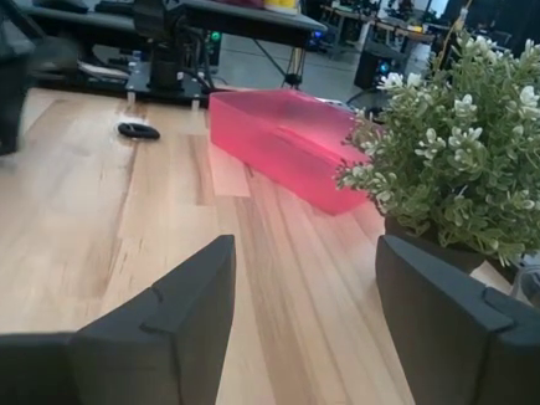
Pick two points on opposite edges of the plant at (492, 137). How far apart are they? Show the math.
Real span ≈ 12.8 cm
Endpoints: (466, 244), (513, 56)
Apparent span = sqrt((513 - 466)^2 + (244 - 56)^2) = 194 px
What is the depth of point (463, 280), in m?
0.078
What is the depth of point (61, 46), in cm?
40.2
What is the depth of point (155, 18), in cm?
62.4
